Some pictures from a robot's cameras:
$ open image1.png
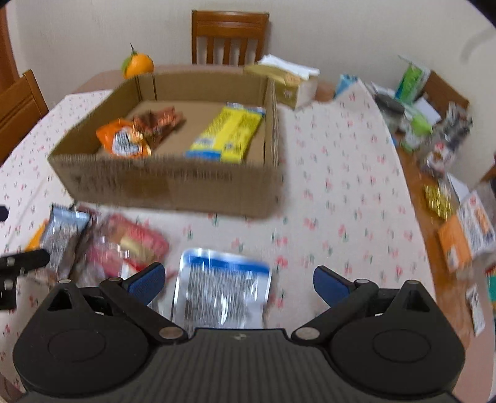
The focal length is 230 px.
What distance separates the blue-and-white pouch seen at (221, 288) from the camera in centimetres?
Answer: 17.7
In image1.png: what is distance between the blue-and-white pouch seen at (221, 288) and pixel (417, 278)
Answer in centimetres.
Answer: 23.9
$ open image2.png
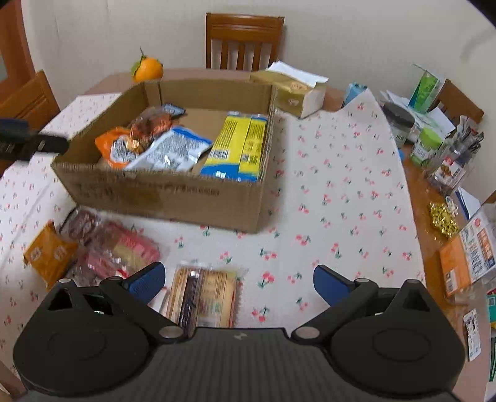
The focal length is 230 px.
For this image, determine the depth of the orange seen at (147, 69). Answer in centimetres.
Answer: 43.8
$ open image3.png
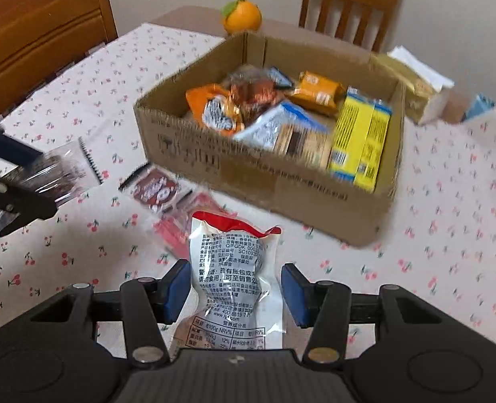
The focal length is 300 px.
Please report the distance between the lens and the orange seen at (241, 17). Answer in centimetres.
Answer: 49.5
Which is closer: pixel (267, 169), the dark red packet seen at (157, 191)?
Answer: pixel (267, 169)
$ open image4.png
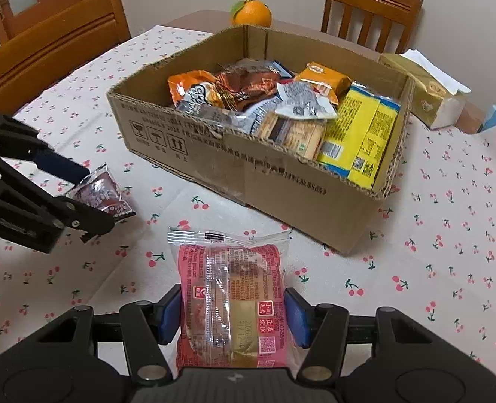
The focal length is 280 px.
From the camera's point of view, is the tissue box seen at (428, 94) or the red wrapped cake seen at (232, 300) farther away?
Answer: tissue box
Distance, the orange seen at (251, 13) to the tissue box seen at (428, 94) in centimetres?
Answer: 34.7
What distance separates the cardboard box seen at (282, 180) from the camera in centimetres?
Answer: 19.2
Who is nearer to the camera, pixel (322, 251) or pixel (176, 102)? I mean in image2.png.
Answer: pixel (322, 251)
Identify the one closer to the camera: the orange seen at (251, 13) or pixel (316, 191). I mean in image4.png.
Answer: pixel (316, 191)
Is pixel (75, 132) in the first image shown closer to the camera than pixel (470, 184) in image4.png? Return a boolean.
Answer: True
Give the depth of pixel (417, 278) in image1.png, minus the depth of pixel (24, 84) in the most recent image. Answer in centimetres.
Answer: -17.8
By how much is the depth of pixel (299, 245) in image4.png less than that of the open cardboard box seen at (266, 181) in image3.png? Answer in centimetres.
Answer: 3.7
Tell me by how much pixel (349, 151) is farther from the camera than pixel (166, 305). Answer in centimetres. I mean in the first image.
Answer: 16.8
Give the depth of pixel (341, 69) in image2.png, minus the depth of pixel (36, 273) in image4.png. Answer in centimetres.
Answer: 78.3
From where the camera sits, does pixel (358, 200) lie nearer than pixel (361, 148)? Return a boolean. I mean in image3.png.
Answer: True
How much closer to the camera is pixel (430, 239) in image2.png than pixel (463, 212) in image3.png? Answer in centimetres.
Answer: 6.2
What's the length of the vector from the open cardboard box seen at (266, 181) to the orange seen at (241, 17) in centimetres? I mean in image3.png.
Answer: 41.1
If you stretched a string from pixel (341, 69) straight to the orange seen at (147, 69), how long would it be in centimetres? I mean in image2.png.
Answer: 102.8
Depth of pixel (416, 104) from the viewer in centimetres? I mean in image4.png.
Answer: 34.1
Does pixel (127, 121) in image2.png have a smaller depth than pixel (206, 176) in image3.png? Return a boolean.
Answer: False
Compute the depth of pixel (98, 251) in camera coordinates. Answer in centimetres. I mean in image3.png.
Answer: 25.6
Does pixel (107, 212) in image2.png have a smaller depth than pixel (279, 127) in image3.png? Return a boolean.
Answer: True
